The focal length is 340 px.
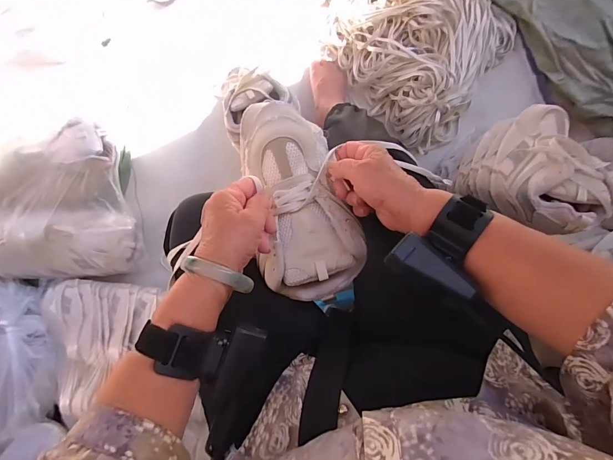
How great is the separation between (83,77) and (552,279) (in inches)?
41.56

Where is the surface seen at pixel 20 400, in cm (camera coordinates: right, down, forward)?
(-58.8, 34.9, 70.4)

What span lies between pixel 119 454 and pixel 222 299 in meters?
0.119

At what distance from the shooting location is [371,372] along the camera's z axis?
0.300 meters

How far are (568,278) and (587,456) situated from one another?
0.107 metres

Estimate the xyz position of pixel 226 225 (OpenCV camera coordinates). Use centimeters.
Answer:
(-7.0, -0.4, 29.5)

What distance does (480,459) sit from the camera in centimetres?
18.7

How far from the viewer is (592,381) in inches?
8.87

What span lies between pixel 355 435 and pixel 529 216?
382 millimetres

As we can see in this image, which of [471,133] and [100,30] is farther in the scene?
[100,30]

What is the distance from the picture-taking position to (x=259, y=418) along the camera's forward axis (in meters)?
0.337

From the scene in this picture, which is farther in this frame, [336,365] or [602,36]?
[602,36]

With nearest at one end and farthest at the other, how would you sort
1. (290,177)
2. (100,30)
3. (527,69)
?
(290,177), (527,69), (100,30)

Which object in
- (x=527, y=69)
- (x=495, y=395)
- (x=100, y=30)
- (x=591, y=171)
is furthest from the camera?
(x=100, y=30)

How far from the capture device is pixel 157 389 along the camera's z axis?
246 millimetres

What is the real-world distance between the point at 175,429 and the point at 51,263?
2.164 ft

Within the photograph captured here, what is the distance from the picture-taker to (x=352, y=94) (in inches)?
31.10

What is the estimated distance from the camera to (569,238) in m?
0.623

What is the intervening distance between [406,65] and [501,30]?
24.2 centimetres

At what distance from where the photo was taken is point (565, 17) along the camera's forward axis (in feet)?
2.348

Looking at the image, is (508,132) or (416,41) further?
(416,41)

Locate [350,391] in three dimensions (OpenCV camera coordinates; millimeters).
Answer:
(37, 137, 289)

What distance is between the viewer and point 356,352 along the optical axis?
0.336 metres
